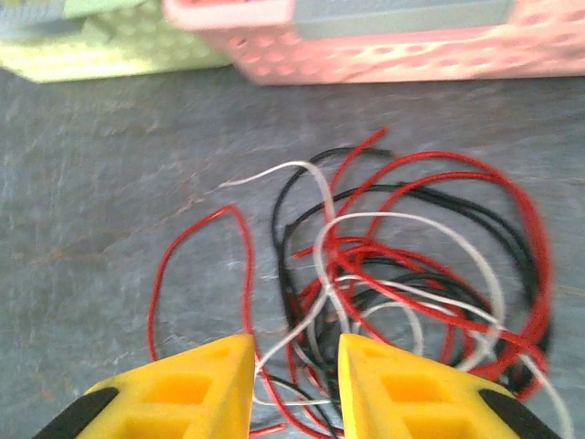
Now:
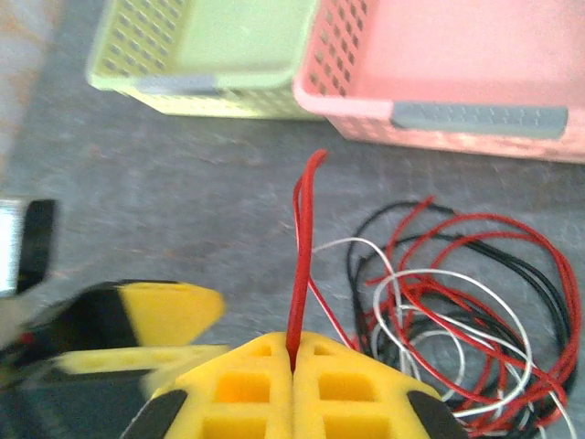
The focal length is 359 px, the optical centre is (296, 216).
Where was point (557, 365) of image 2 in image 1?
[529, 323]
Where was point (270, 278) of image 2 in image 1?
[182, 266]
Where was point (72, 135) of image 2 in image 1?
out of view
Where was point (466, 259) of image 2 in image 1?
[412, 210]
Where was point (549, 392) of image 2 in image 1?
[524, 358]
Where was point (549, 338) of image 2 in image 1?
[517, 293]
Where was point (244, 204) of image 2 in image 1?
[144, 180]
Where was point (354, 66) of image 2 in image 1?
out of view
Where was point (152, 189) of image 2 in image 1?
[32, 177]
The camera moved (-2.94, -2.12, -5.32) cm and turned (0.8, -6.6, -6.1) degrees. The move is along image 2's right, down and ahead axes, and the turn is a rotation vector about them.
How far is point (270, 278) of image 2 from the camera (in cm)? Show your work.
Same point in image 1: (182, 266)
Lens distortion: small
With the camera's turn undone = (182, 266) rotated by (-0.8, 6.6, 6.1) degrees = (221, 260)
Shift in x = 221 − 270 = -49 px
Pixels from centre = 221 − 296 = -75 px
Depth = (focal length × move right − pixels from centre × move ahead) ÷ shift = (359 × (-2.94) − (-75) × (-5.32)) ÷ (-49) = (-1055.46 − 399) ÷ (-49) = -1454.46 ÷ (-49) = 29.7 cm
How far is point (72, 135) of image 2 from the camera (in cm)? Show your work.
Same point in image 1: out of view, so can't triangulate
Depth ≈ 44.0 cm
